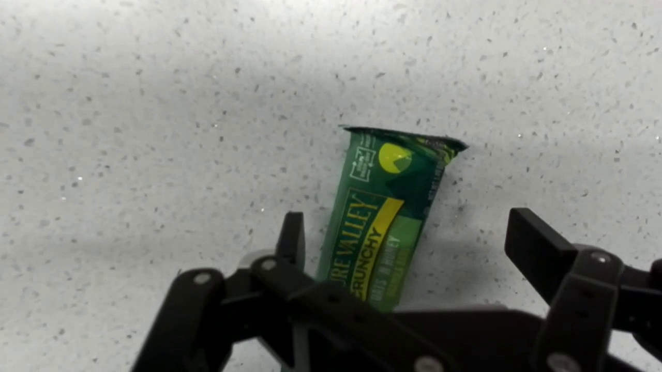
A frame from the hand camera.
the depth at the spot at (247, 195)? Somewhere near 18.0 centimetres.
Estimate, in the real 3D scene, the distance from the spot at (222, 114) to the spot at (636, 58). Around 20.2 centimetres, point to point.
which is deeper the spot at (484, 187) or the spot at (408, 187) The more distant is the spot at (484, 187).
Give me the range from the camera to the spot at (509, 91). Maybe 18.2 centimetres.
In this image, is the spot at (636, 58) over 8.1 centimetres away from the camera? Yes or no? Yes.
